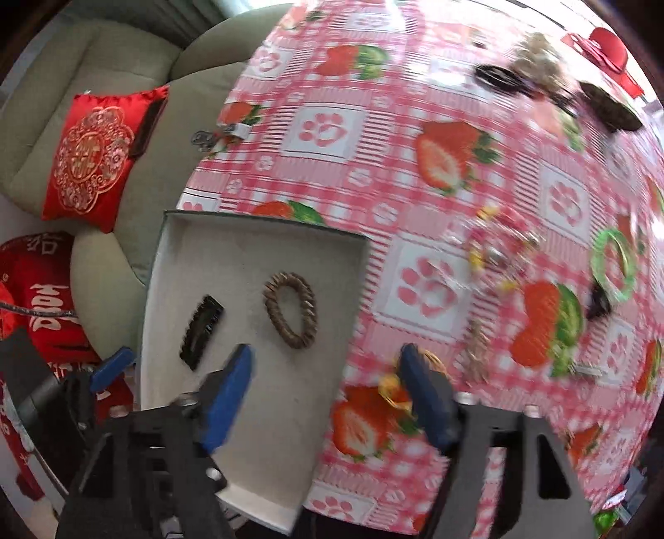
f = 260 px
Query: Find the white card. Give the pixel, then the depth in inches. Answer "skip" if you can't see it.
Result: skip
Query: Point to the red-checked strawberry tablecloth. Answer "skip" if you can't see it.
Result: 415,124
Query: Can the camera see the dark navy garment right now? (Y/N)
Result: N
